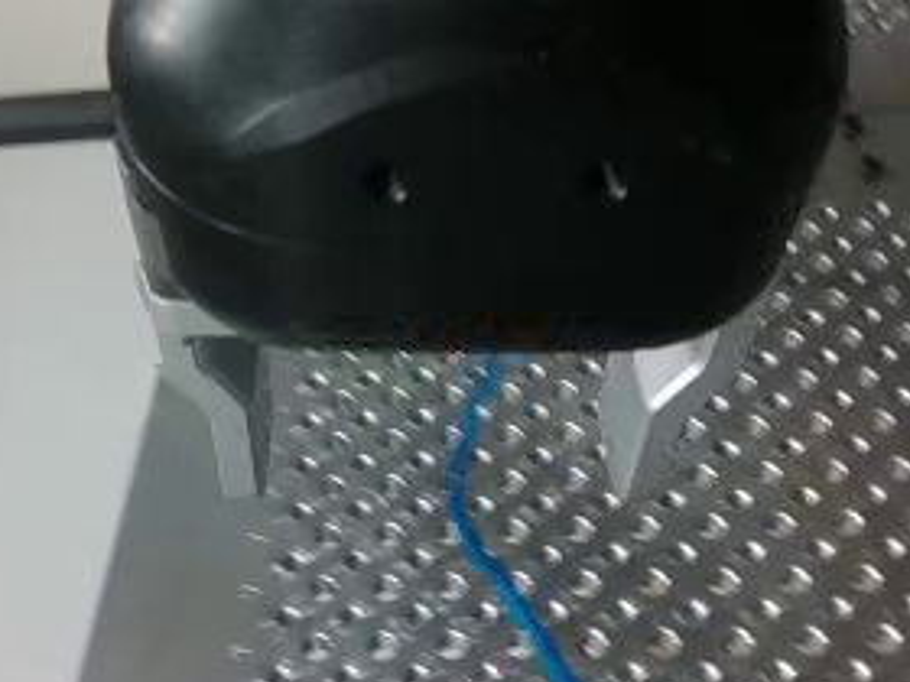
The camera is 26.4 centimeters above the table.
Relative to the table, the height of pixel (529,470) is 0.0 centimeters.
